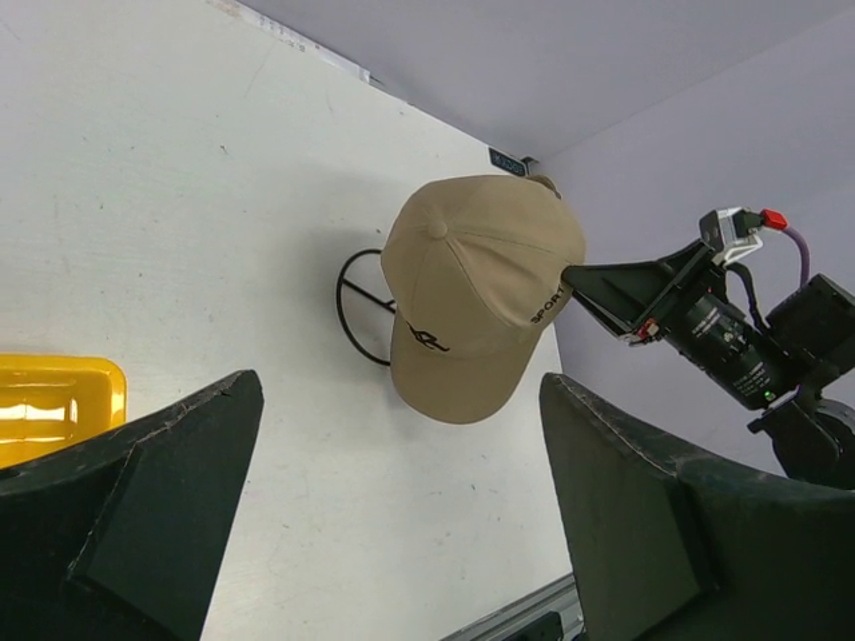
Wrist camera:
### will need to grip the tan cap seen at (x=478, y=250), how wide is it
Give it in millimeters. No need to be exact.
It measures about 158 mm.

### Give me a length estimate for the tan cap seen at (x=478, y=250). Give it in millimeters. No need to be exact.
I'd say 239 mm.

### Find the depth of the small dark embroidered logo seen at (x=422, y=337). Give it in millimeters. No need to be exact.
Somewhere near 505 mm.

